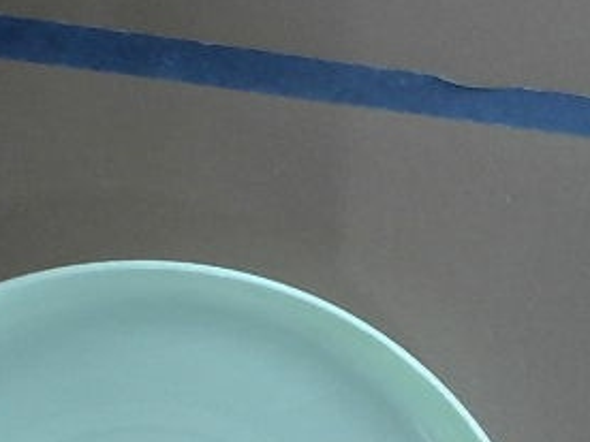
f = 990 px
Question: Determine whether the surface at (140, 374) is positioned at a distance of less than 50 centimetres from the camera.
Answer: Yes.

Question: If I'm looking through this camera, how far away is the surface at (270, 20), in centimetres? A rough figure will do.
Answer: Somewhere near 23 centimetres.

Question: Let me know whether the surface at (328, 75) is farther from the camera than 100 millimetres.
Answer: Yes.

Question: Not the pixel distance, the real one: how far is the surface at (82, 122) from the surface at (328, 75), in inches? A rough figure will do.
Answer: That's roughly 2 inches.

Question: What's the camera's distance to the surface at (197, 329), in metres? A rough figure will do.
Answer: That's 0.23 metres.

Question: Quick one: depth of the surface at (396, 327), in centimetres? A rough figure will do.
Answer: Roughly 24 centimetres.

